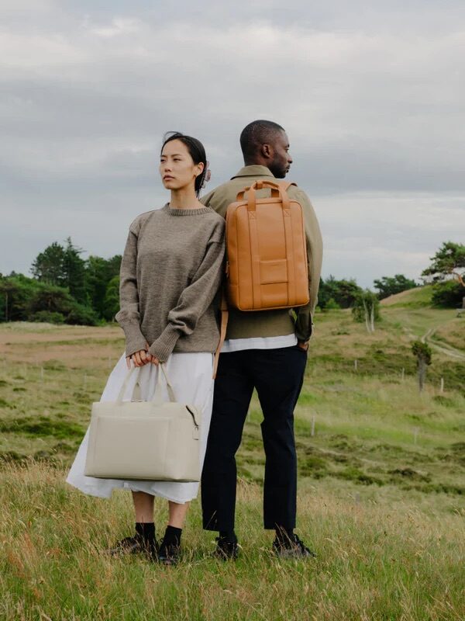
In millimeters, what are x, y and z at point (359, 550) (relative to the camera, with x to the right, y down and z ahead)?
(725, 1364, 4402)

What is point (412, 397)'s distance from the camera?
3938cm

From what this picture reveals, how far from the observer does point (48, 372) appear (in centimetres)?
4244

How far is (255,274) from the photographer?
4195 millimetres

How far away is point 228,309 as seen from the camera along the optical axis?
443 cm

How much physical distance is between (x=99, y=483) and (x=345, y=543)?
5.00 ft

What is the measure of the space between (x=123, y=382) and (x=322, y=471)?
19.2 metres

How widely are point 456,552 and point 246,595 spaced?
2004 millimetres

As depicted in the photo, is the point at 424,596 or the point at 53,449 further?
the point at 53,449

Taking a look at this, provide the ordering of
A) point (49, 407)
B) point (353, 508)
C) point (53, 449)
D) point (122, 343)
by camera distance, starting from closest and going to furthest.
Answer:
point (353, 508), point (53, 449), point (49, 407), point (122, 343)

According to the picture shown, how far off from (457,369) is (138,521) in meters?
48.1

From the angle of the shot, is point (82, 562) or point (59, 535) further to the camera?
point (59, 535)

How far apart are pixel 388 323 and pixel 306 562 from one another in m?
72.0

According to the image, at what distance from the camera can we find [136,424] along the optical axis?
3.99 m

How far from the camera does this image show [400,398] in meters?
39.0

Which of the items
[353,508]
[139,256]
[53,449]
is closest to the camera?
[139,256]

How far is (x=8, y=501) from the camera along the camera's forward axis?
561 cm

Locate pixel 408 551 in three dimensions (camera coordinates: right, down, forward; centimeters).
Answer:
(104, 142, 457)

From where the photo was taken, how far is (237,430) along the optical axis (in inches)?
181

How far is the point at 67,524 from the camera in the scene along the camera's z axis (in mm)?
4824

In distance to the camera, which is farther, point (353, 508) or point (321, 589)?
point (353, 508)

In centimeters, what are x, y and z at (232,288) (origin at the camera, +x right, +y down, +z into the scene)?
(0, -12, 426)

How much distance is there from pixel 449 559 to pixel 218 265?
6.95 ft
